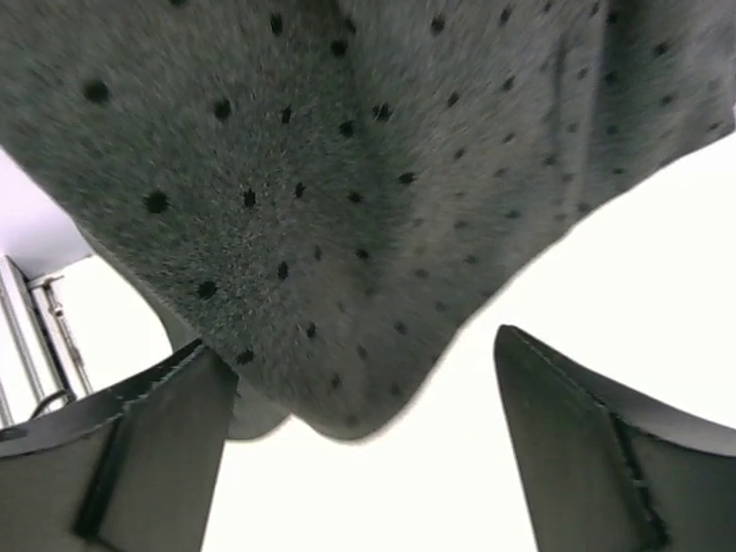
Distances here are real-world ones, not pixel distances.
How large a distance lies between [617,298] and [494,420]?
21.0 centimetres

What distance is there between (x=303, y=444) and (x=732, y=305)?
49.4 centimetres

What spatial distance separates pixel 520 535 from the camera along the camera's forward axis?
0.442 m

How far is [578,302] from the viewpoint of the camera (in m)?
0.575

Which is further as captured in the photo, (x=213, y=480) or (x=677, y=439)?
(x=213, y=480)

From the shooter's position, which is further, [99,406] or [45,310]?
[45,310]

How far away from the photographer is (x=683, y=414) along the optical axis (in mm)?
86

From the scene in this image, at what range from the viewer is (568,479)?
97 mm

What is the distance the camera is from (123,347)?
514 millimetres

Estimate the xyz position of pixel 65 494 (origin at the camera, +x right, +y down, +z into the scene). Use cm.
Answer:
(-3.8, 2.8, 6.7)

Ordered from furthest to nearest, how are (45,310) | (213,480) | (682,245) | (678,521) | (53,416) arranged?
(682,245), (45,310), (213,480), (53,416), (678,521)

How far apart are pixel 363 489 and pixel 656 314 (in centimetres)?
36.8

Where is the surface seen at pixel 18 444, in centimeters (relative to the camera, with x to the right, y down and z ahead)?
(-4.6, 2.2, 7.0)

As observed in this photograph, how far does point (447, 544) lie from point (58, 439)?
1.404ft

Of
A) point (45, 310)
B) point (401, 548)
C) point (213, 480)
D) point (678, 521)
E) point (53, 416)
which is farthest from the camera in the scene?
point (45, 310)

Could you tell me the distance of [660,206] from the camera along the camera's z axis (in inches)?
26.09

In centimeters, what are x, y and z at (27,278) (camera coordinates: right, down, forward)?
(-37.2, 0.2, 57.7)

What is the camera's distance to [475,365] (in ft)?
1.725

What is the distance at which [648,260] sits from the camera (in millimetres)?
613

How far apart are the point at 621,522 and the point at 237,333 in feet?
0.302

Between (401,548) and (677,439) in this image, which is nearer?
(677,439)

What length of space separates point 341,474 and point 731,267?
510mm

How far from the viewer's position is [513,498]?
458 mm
